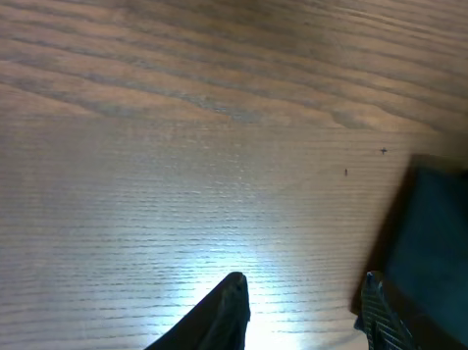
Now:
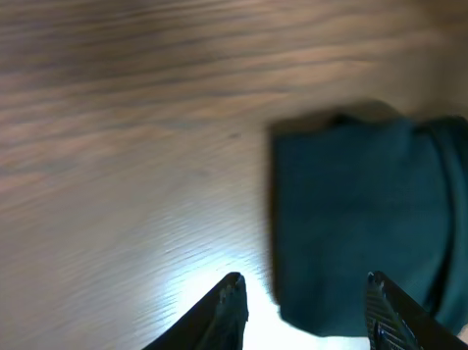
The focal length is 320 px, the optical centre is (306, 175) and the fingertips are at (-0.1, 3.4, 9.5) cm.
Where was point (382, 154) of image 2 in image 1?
out of view
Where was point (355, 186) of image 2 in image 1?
out of view
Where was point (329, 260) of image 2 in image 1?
[433, 297]
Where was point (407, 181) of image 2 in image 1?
out of view
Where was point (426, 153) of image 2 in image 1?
out of view
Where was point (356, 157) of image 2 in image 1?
out of view
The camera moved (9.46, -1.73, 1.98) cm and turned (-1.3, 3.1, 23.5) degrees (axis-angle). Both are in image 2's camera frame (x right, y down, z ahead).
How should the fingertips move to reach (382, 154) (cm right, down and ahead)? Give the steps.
Match in image 1: out of view, so can't triangulate
Depth ≈ 25.2 cm
Right of the camera = (x - centre x) × depth / focal length = (382 - 306) × 25.2 / 320 = 6.0 cm
Down from the camera = (y - centre y) × depth / focal length = (154 - 175) × 25.2 / 320 = -1.7 cm
From the fingertips = (right, down, depth) - fingertips = (6.0, -1.7, 25.2) - (-0.1, 3.4, 9.5) = (6.1, -5.1, 15.7) cm
Between the fingers? no
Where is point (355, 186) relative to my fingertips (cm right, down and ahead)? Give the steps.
Match in image 1: out of view, so can't triangulate
Depth ≈ 24.3 cm
Right of the camera = (x - centre x) × depth / focal length = (355 - 306) × 24.3 / 320 = 3.7 cm
Down from the camera = (y - centre y) × depth / focal length = (186 - 175) × 24.3 / 320 = 0.8 cm
From the fingertips = (right, down, depth) - fingertips = (3.7, 0.8, 24.3) - (-0.1, 3.4, 9.5) = (3.8, -2.6, 14.8) cm
Between the fingers? no
